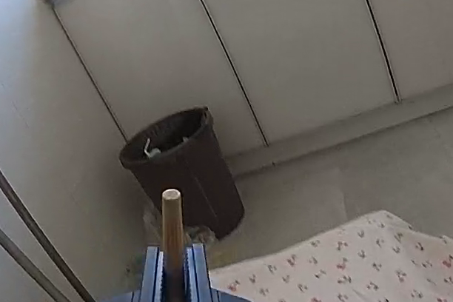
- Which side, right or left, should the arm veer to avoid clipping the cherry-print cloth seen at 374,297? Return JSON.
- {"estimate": "left"}
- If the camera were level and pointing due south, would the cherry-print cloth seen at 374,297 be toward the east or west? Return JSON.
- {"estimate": "west"}
